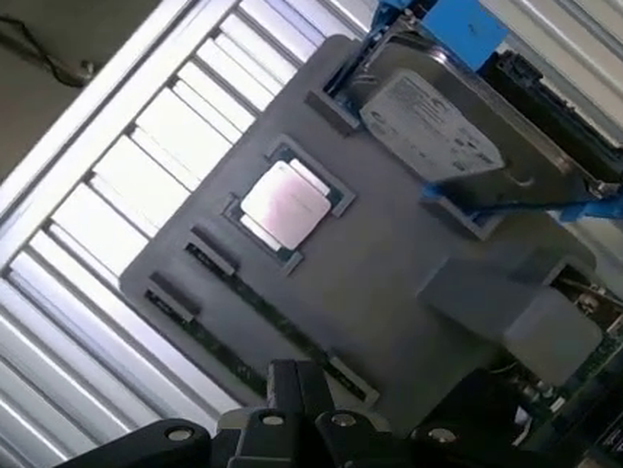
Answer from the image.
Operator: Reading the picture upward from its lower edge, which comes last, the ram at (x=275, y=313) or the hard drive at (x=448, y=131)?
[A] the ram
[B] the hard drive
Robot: B
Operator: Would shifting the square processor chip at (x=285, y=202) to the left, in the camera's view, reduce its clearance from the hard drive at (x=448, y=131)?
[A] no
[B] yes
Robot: A
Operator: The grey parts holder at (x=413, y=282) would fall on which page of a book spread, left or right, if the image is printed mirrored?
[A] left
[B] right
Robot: A
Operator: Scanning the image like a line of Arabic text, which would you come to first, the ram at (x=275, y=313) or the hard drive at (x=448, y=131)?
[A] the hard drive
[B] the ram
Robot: A
